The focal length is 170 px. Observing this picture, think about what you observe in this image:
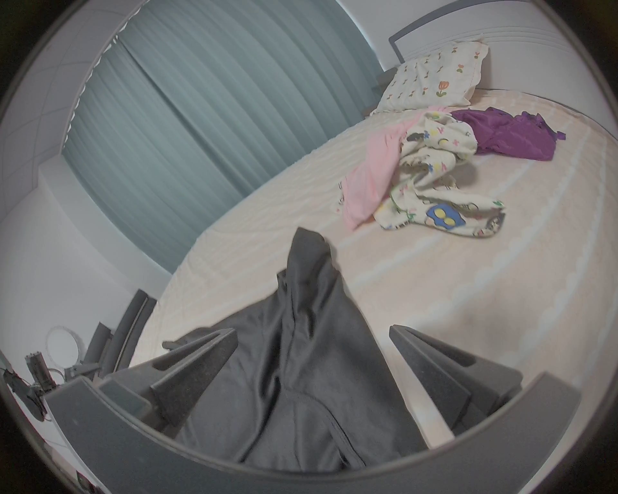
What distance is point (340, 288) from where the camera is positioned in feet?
0.65

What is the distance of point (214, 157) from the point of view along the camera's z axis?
1218 mm

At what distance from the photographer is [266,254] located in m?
0.38

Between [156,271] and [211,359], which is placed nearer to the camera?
[211,359]

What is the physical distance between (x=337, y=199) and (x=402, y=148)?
182 mm

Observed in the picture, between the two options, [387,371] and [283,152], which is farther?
[283,152]

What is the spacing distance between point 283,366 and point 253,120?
1.52 meters

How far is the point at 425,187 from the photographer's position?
18.0 centimetres

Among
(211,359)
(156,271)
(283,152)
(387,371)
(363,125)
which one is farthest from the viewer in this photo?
(156,271)

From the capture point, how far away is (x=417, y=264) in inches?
6.60

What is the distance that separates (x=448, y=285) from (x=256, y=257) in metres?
0.37

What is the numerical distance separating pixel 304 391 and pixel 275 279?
18.9 cm

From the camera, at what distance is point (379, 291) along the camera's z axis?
17.5 centimetres

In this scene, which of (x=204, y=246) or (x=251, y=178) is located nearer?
(x=204, y=246)

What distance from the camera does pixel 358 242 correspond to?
9.52 inches

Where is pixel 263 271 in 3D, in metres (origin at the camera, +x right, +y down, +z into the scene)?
(-0.093, 0.050, 0.336)

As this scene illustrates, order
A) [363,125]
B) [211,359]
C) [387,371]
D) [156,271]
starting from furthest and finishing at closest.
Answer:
[156,271] > [363,125] > [387,371] > [211,359]

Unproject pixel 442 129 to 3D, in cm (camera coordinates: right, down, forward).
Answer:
(16.7, -14.7, 14.4)

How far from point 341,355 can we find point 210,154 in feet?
5.38

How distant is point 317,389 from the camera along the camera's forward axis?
13.2cm

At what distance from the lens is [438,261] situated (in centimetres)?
15.4

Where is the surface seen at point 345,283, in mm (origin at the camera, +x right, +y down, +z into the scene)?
(47, 46, 209)

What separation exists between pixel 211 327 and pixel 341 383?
0.28 m
